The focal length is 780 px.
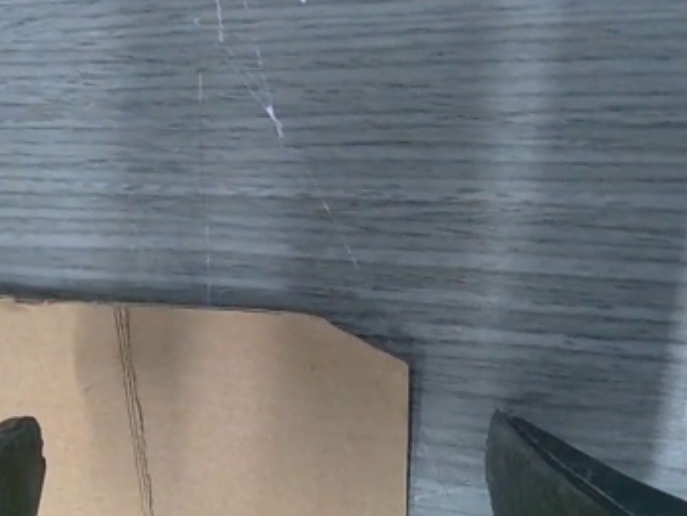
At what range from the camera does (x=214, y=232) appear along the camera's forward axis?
153 mm

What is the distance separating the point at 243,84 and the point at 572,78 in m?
0.056

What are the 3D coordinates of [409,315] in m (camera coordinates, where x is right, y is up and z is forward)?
(0.012, -0.011, 0.149)

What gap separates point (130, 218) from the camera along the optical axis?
156 mm

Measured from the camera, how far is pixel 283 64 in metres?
0.143

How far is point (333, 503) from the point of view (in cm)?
16.2

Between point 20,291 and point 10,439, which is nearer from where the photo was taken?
point 10,439

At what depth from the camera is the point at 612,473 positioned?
0.110 m

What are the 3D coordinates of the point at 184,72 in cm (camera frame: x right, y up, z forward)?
(-3.0, 3.4, 14.7)

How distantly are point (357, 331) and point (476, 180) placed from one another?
0.036m

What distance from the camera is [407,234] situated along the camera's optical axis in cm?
14.6

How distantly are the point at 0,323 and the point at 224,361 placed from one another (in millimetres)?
53

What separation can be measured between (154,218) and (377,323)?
0.160 feet

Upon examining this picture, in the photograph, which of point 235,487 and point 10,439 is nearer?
point 10,439

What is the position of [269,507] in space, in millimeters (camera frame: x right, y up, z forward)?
(-16, -54, 165)

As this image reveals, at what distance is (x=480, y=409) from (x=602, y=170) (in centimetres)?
4.8

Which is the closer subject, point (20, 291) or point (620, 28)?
point (620, 28)

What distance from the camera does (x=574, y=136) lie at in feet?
0.447

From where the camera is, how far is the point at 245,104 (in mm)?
146

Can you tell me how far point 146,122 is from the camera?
151mm

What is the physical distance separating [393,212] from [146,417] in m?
0.071
